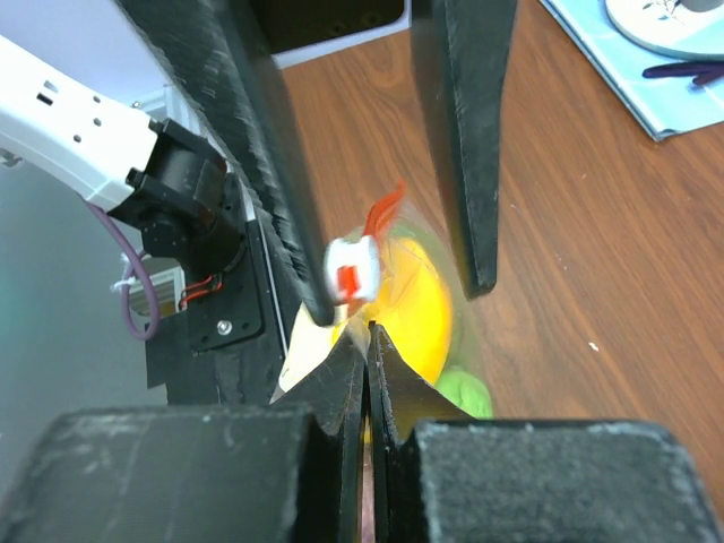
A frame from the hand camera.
sensor-to-surface at 688,101 distance:
0.448m
sensor-to-surface at 233,316 distance:
0.415m
sensor-to-surface at 625,218 distance:
0.405m
sensor-to-surface at 146,335 distance:
0.418m
